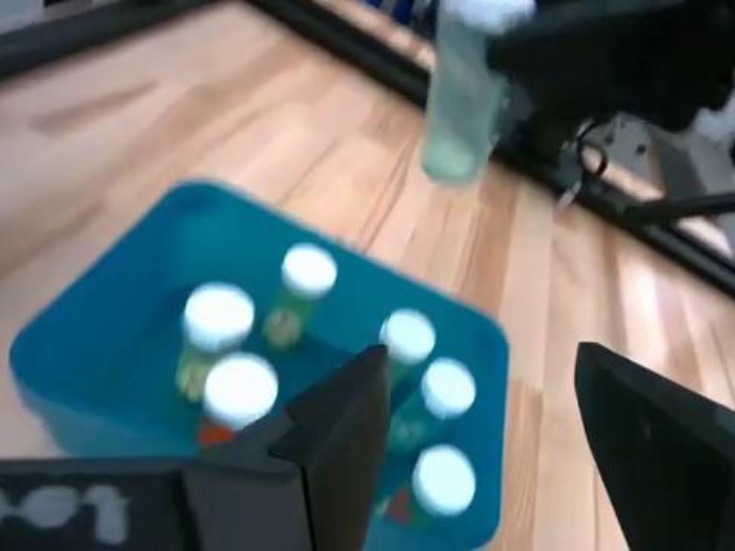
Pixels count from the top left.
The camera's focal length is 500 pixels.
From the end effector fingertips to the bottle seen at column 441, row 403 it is 13.2 cm.
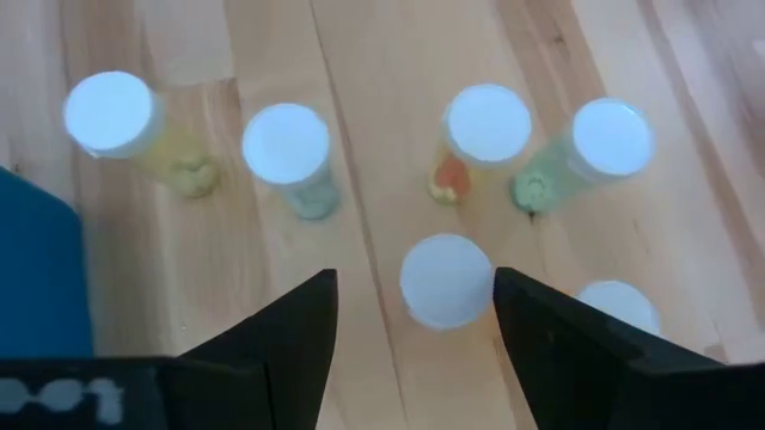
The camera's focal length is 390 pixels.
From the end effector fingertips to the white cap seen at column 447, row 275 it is 0.9 cm.
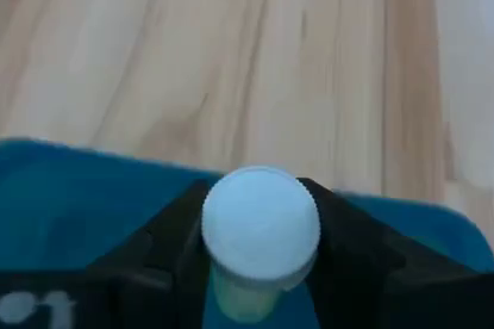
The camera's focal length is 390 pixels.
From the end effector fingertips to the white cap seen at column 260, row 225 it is 2.8 cm.
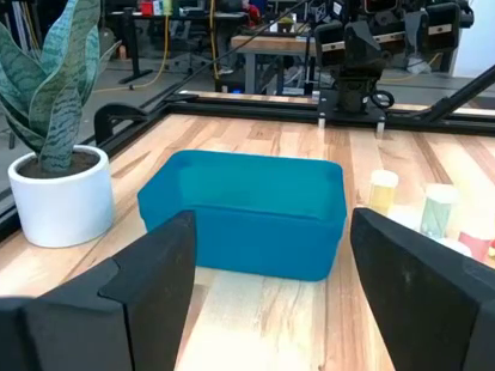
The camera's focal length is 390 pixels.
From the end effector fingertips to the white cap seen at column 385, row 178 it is 32.7 cm.
